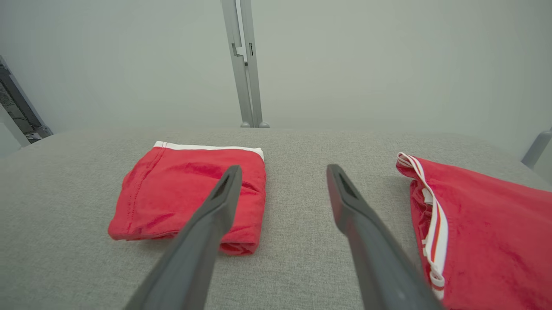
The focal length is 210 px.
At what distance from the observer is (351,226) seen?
78 mm

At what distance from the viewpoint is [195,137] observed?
430 millimetres

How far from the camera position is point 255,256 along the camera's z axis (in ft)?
0.696

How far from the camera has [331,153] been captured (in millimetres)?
356

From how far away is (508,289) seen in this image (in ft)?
0.526

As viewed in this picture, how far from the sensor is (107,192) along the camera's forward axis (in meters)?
0.303

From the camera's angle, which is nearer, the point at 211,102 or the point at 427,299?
the point at 427,299

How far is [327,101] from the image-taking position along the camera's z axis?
70.5cm

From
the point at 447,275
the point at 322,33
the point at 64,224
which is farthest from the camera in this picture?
the point at 322,33

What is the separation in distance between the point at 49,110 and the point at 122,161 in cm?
96.0

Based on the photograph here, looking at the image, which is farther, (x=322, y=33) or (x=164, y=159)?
(x=322, y=33)

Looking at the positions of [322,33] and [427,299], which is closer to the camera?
[427,299]

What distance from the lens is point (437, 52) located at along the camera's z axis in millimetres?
577

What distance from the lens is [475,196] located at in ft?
0.706

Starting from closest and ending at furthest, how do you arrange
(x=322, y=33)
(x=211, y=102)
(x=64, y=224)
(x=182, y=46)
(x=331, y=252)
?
(x=331, y=252) < (x=64, y=224) < (x=322, y=33) < (x=182, y=46) < (x=211, y=102)

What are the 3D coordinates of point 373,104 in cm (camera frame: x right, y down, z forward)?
(31.7, -16.1, 68.5)

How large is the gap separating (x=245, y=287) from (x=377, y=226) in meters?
0.164

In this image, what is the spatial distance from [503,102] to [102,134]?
111.2 centimetres

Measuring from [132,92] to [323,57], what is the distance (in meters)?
0.712

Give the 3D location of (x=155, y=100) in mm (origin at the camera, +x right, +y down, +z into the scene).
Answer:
(-454, -205, 806)

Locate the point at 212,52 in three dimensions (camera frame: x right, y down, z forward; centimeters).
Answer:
(-19.8, -32.4, 67.4)

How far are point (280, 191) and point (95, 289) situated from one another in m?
0.214

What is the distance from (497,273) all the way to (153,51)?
0.911 metres
